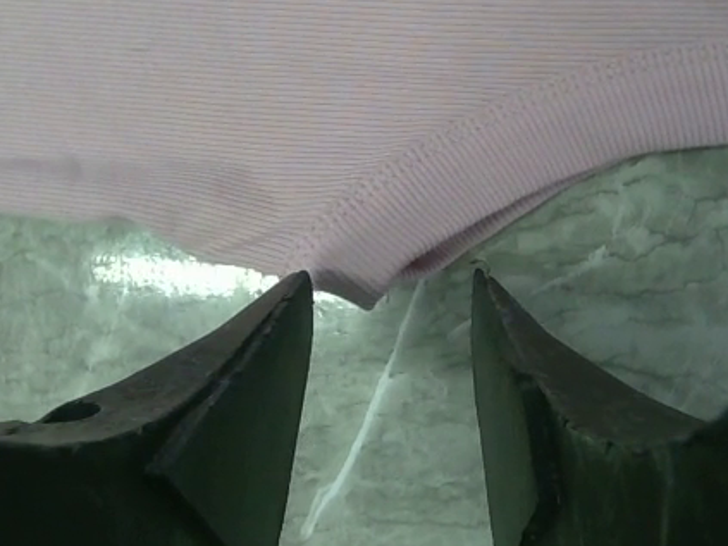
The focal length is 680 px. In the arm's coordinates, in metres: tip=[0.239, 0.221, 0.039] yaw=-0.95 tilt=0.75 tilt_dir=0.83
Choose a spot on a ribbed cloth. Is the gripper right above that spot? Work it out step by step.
Ribbed cloth: at (320, 37)
Where the gripper would land: (407, 273)
Error right in the picture ≈ -0.025 m
Error up in the picture ≈ 0.058 m
Picture right, in the arm's axes = (cos(yaw), sin(yaw)) = (cos(-0.95), sin(-0.95)) = (0.582, -0.813)
Picture up, in the arm's axes = (-sin(yaw), cos(yaw)) = (0.813, 0.582)
Move = error right · picture right + error up · picture up = -0.025 · (0.582, -0.813) + 0.058 · (0.813, 0.582) = (0.033, 0.054) m
Goal = tip + move = (0.239, 0.221) + (0.033, 0.054) = (0.272, 0.275) m
Distance to move = √(0.033² + 0.054²) = 0.063 m
Lined up (within 0.02 m)? 0.063 ≥ 0.02, so no
